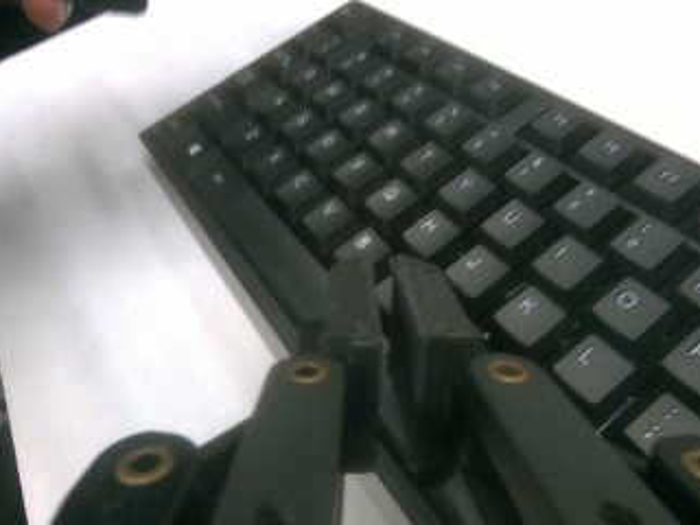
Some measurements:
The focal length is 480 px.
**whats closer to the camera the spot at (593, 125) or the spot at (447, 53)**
Should be the spot at (593, 125).

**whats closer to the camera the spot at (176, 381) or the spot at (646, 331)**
Should be the spot at (646, 331).

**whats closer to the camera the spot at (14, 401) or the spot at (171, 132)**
Should be the spot at (14, 401).

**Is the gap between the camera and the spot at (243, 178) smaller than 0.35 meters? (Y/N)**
Y

